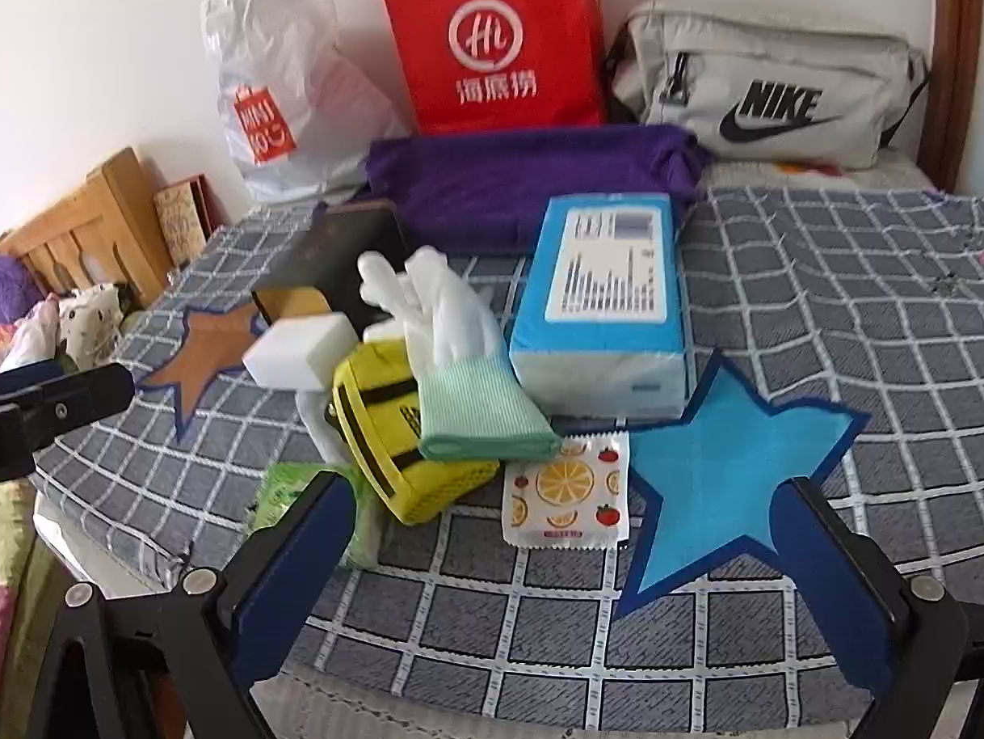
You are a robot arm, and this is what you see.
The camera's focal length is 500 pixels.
Which vertical edge of the frame is the closest one to the white sponge located at (298, 352), left or right?
left
Should I tell a person facing the camera to turn to their right from the white sponge located at (298, 352) to find the fruit-print packet located at (572, 499)?
no
Which piece, right or left, would the yellow pouch located at (374, 411) land in if the picture were sliced top to bottom at a point between the yellow pouch located at (374, 411) and the blue tissue pack located at (599, 345)?
left
If the blue tissue pack located at (599, 345) were stacked directly on top of the yellow pouch located at (374, 411), which way would the blue tissue pack located at (599, 345) have to shift sideways in the image: right or left?
left
